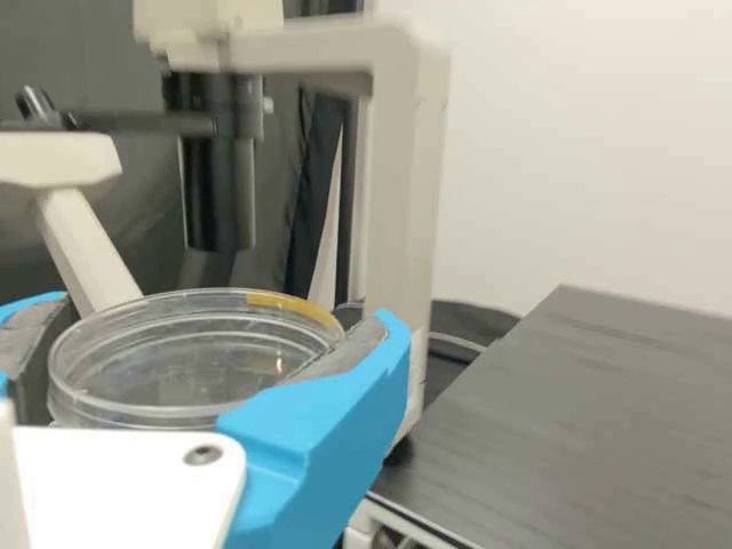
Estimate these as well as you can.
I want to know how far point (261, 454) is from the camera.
70 mm

